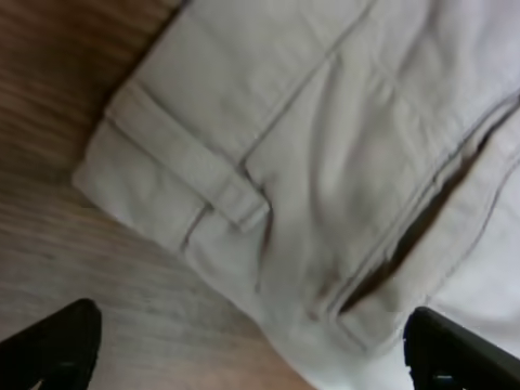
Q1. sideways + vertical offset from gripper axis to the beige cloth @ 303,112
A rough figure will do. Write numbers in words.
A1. two centimetres to the right, four centimetres up

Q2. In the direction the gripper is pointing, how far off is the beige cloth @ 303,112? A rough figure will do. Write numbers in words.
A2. six centimetres

